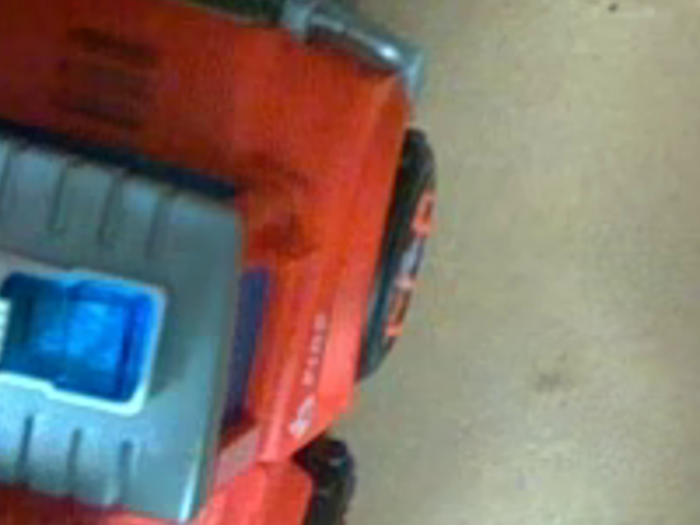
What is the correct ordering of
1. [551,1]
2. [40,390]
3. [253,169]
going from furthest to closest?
[551,1], [253,169], [40,390]

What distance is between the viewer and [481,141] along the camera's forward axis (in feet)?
0.526

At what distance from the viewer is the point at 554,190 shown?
0.160 m

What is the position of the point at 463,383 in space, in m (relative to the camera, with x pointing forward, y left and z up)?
(0.166, -0.017, -0.018)

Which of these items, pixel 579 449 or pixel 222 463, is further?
pixel 579 449

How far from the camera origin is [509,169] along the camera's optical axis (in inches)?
6.33

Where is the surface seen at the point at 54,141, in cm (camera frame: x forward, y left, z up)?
(11.1, 2.6, 1.0)

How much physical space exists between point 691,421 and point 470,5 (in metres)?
0.067

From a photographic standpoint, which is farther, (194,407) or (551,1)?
(551,1)

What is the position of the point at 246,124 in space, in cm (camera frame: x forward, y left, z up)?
(11.9, 1.0, 1.3)

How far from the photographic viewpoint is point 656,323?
162 mm

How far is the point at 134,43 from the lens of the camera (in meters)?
0.121

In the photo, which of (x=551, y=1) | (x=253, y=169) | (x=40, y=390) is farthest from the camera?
(x=551, y=1)

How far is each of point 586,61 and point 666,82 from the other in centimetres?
1.2

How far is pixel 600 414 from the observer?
0.165m

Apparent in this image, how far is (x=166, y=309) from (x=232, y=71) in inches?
1.24

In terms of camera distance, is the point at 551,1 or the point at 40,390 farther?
the point at 551,1

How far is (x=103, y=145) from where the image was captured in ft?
0.381

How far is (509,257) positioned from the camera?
0.163 metres

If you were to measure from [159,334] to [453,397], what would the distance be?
75mm

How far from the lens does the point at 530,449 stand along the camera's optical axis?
0.167m

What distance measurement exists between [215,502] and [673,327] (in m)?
0.078
